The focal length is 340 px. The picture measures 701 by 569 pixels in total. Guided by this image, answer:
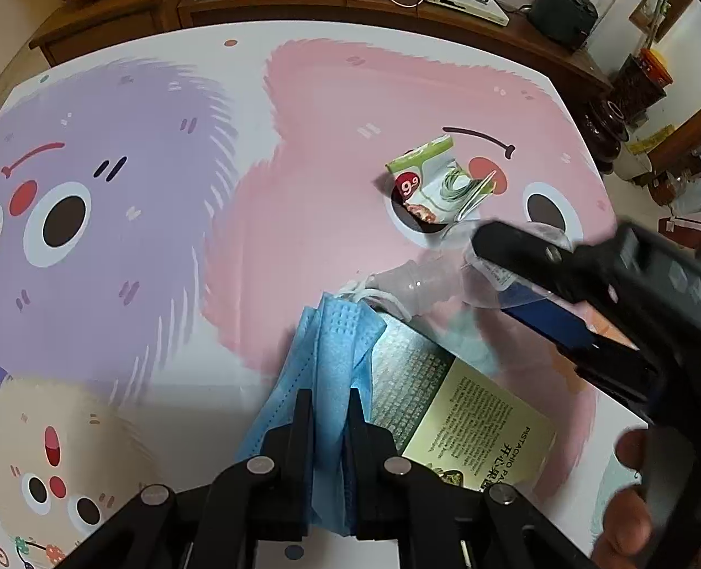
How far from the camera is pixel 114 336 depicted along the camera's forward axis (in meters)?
0.157

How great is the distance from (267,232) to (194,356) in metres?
0.080

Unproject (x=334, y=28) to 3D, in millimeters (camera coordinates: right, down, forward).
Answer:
(-9, -256, 268)

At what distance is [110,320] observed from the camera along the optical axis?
0.522 feet

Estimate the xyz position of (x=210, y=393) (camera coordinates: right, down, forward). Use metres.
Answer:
(-0.072, 0.056, 0.159)

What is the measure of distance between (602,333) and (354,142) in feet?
0.778

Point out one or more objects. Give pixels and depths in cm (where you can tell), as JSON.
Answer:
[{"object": "wooden sideboard", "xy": [377, 1]}, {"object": "cartoon tablecloth", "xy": [112, 283], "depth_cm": 16.5}, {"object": "crumpled blue face mask", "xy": [331, 339], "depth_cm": 11.4}, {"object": "clear plastic bottle", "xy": [425, 283]}, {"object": "green snack wrapper", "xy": [432, 184], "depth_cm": 21.1}]

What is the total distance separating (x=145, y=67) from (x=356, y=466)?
0.340 m

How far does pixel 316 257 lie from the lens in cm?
19.1

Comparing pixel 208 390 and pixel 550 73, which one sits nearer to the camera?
pixel 208 390

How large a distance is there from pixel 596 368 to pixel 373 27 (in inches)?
13.86

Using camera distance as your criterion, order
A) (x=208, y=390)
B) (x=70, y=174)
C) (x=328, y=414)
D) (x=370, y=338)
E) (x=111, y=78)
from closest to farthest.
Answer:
(x=328, y=414)
(x=370, y=338)
(x=208, y=390)
(x=70, y=174)
(x=111, y=78)

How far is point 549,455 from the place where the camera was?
17.9 centimetres

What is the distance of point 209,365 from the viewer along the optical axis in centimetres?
16.3

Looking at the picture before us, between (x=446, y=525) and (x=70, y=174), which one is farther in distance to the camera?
(x=70, y=174)

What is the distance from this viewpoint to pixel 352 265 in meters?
0.193

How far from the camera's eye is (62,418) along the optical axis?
135mm

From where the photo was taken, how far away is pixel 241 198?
0.637ft
